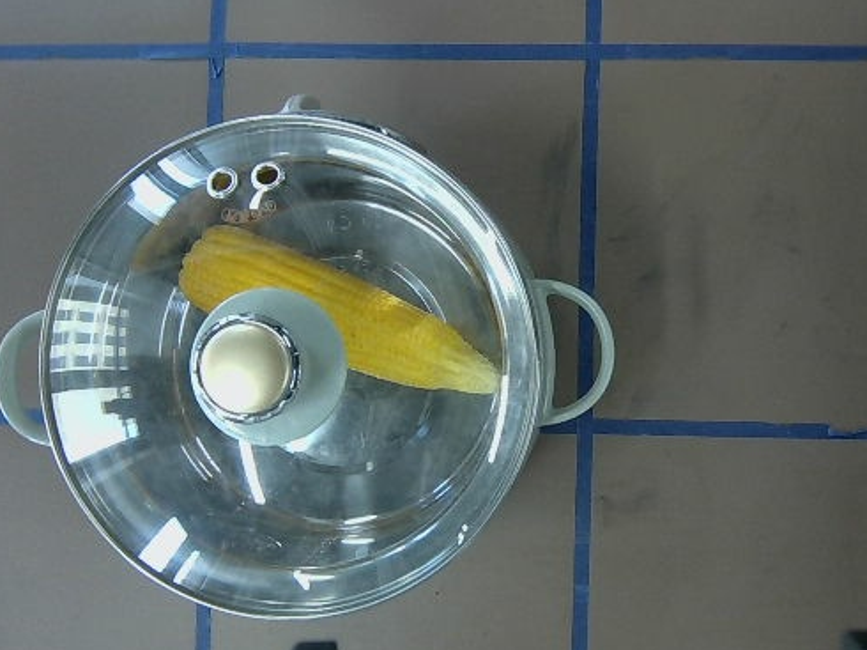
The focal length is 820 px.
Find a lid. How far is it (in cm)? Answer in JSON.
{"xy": [397, 491], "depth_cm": 47.9}
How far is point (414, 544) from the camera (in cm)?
39.9
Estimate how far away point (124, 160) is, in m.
0.531
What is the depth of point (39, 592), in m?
0.536
